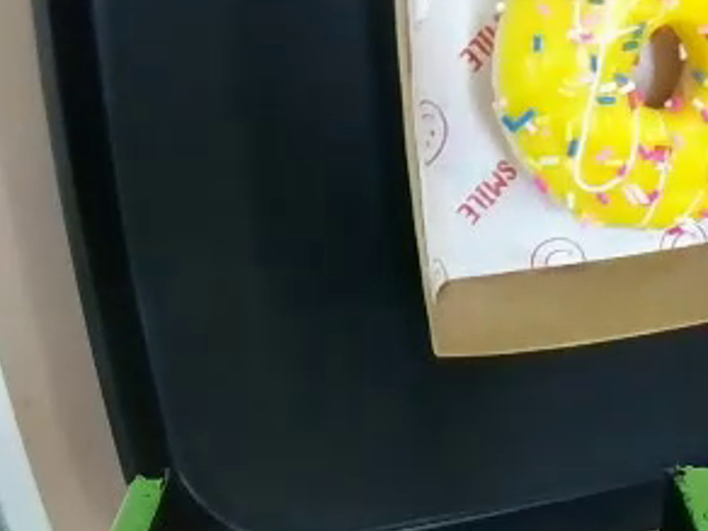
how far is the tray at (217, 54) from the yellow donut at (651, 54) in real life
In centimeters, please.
12
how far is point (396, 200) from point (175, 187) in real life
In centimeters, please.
6
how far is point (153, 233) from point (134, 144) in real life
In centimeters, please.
3
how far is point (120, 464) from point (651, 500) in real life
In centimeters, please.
18
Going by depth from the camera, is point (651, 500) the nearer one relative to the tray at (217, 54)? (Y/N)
N
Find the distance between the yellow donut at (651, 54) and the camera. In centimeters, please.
24
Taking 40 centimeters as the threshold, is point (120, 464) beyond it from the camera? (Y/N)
N
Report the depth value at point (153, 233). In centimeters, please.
25
